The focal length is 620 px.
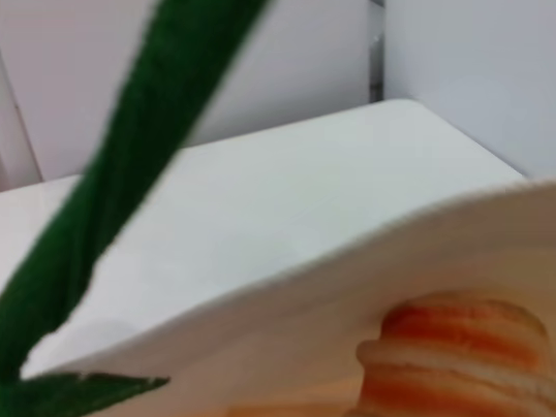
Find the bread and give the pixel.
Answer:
(460, 384)

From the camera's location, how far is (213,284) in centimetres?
45.2

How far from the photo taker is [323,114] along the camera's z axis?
69.2cm

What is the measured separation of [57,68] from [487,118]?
38.4 cm

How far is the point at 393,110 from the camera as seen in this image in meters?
0.657

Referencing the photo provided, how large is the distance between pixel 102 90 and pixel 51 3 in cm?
8.4

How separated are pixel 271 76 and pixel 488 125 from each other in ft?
0.715

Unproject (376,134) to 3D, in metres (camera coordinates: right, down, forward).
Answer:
(0.097, -0.073, 0.617)

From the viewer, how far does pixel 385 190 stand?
53.3 centimetres

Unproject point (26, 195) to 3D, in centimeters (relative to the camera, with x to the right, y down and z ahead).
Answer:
(-22.9, -1.2, 57.6)

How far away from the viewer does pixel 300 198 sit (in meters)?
0.534

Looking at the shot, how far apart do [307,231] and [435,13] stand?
0.259 meters

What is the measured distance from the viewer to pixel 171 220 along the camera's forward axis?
526 mm

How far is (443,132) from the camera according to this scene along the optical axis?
60.7 cm

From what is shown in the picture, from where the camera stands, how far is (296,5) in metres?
0.612

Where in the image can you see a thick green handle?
[119, 198]

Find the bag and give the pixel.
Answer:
(283,317)
